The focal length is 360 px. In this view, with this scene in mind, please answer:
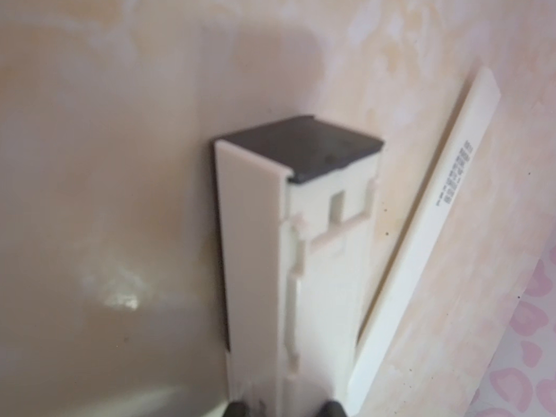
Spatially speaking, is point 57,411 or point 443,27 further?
point 443,27

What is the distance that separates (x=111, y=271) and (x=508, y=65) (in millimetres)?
184

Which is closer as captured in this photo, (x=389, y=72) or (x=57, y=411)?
(x=57, y=411)

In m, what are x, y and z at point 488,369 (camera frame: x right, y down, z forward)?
(0.368, 0.264, 0.608)

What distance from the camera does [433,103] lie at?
4.96 inches

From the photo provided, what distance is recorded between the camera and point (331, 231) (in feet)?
0.22

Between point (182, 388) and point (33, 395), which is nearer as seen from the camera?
point (33, 395)

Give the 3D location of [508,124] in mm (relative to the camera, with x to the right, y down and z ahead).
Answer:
(126, -43, 194)

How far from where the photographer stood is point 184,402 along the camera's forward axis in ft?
0.29

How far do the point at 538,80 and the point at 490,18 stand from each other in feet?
0.33

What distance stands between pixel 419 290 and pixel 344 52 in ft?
0.45

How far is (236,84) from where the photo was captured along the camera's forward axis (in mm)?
69

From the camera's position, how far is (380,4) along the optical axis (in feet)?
0.29

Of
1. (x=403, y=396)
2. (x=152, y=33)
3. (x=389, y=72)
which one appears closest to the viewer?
(x=152, y=33)

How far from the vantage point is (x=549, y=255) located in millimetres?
564

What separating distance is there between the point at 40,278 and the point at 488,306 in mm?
393

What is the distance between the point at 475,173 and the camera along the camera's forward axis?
18.4 centimetres

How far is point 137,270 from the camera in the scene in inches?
2.65

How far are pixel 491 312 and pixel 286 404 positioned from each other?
1.255 ft

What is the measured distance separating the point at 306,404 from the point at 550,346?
0.66 metres

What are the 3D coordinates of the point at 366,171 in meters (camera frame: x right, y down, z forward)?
(0.017, -0.006, 0.068)

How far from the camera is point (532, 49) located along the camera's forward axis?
17.8 centimetres

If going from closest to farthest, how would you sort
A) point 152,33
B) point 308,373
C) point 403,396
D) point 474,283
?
point 152,33
point 308,373
point 403,396
point 474,283
